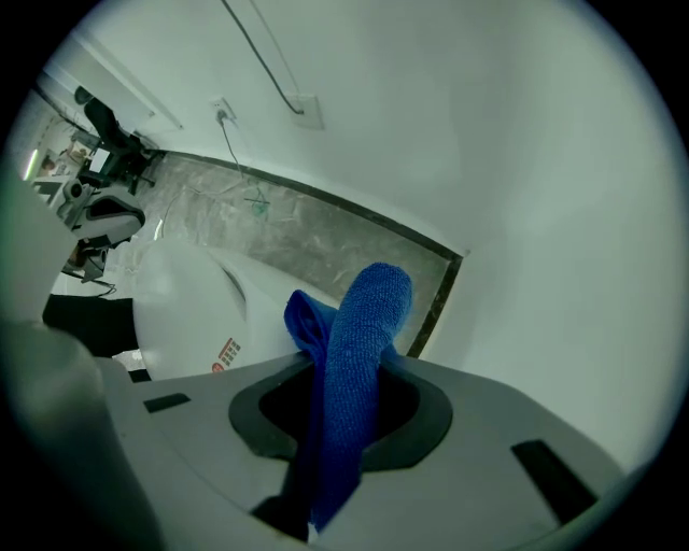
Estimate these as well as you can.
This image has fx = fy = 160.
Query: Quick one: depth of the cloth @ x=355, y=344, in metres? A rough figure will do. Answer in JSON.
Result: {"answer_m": 0.08}
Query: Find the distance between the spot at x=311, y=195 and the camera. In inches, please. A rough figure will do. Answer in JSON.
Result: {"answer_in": 27}
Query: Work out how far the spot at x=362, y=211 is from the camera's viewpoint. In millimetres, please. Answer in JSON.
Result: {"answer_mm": 617}
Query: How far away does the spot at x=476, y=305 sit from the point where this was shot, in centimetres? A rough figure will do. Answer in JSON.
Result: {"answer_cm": 37}
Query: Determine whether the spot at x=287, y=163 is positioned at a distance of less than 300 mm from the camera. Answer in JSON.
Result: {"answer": false}
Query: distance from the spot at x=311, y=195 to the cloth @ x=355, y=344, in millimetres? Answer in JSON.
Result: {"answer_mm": 722}
